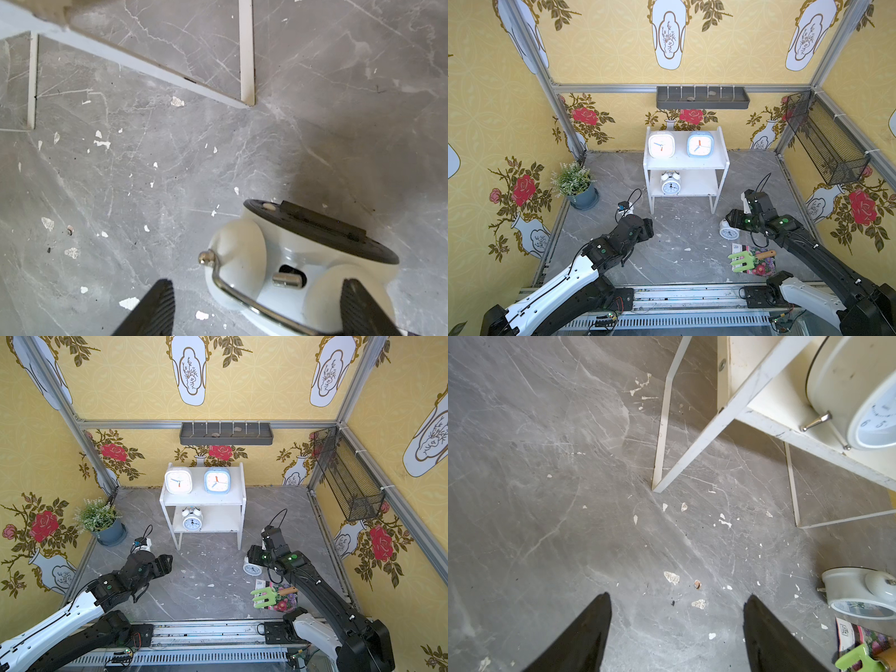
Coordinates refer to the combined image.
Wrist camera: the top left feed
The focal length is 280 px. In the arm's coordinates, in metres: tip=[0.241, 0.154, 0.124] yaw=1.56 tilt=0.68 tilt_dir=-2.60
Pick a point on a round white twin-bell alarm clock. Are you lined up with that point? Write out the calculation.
Round white twin-bell alarm clock: at (296, 250)
Spot straight below the gripper: (267, 278)
Error right in the picture ≈ 0.009 m
Error up in the picture ≈ 0.009 m
Picture right, in the arm's axes = (cos(yaw), sin(yaw)) = (cos(1.56), sin(1.56)) = (0.011, 1.000)
Picture up, in the arm's axes = (-sin(yaw), cos(yaw)) = (-1.000, 0.011)
Move = error right × picture right + error up × picture up = 0.009 × (0.011, 1.000) + 0.009 × (-1.000, 0.011) = (-0.009, 0.009) m
Target = tip + move = (0.241, 0.154) + (-0.009, 0.009) = (0.232, 0.163) m
Length of the move = √((-0.009)² + 0.009²) = 0.013 m
Lined up (within 0.02 m)? 0.013 < 0.02, so yes
